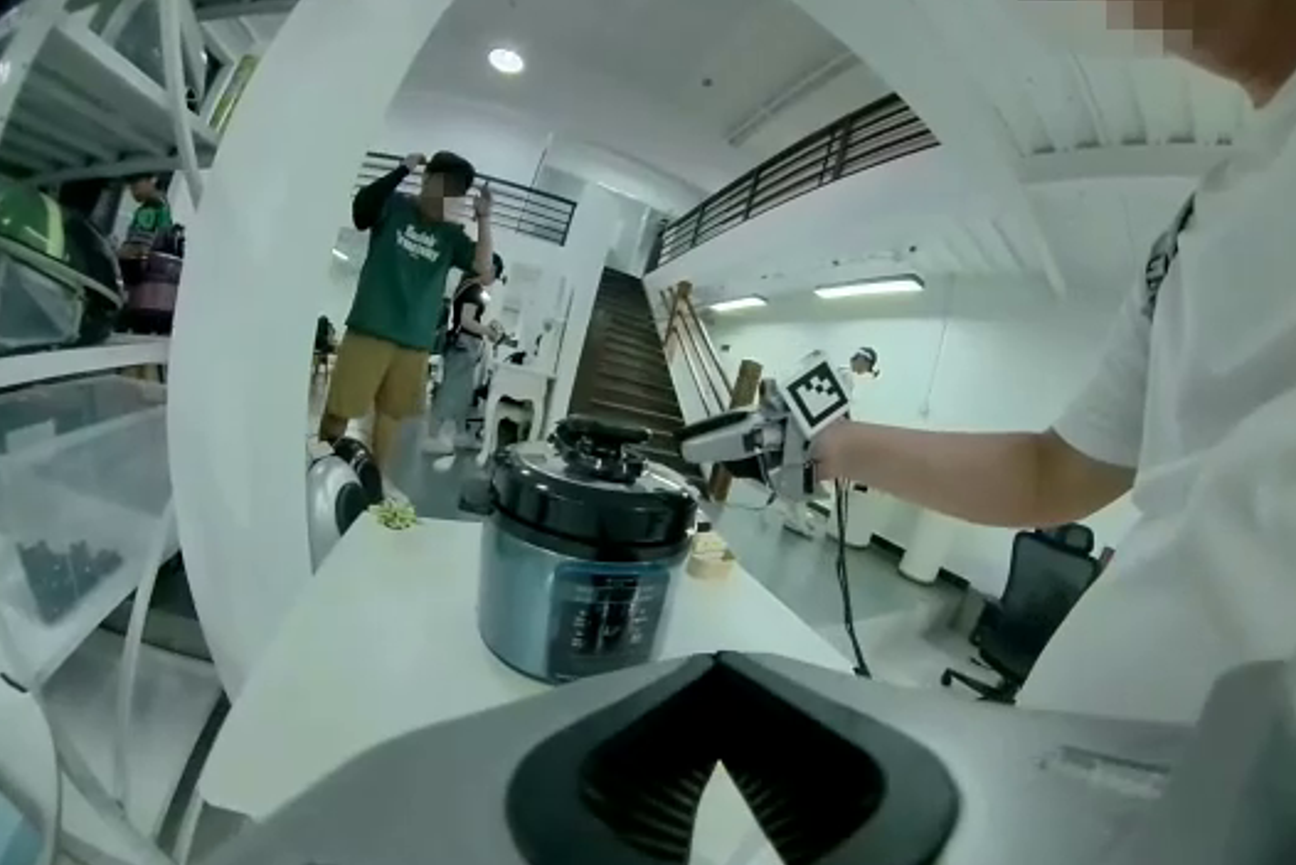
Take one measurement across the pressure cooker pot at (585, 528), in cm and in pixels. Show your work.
True size ≈ 20.0 cm
Opposite edges: (484, 533), (675, 569)
Apparent size = √((675 - 484)² + (569 - 533)²) = 194 px
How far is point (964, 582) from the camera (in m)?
2.556
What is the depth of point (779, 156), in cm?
321.9
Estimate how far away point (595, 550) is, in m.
0.331
